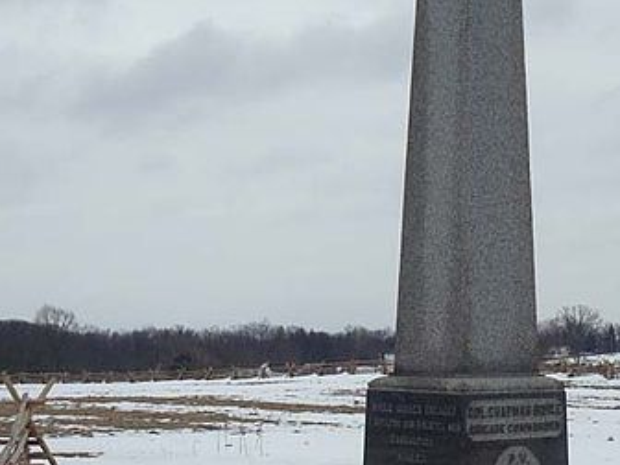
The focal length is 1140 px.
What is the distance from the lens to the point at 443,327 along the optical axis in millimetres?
6352

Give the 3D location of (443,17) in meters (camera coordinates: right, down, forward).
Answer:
(0.78, -1.25, 6.70)

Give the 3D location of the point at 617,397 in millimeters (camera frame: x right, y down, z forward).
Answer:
(13637, 7324, 49421)

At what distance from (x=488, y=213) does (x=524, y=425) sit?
1.22 meters

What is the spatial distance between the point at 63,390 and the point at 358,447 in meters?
42.1

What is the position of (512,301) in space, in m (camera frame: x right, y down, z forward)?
(1.15, 0.39, 6.45)

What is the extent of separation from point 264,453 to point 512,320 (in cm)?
1894

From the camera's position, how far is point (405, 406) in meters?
6.31

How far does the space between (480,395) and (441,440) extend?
32 centimetres

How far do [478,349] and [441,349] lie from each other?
8.1 inches

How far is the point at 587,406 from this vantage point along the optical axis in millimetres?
41994

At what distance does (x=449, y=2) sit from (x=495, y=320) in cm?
186

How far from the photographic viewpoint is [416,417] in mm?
6226

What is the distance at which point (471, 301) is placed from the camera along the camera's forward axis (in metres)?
6.32

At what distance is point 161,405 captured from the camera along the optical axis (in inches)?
1935

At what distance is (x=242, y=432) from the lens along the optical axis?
30799mm

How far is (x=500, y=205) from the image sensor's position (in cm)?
651

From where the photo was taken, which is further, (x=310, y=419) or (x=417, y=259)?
(x=310, y=419)

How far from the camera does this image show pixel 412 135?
6.76 m
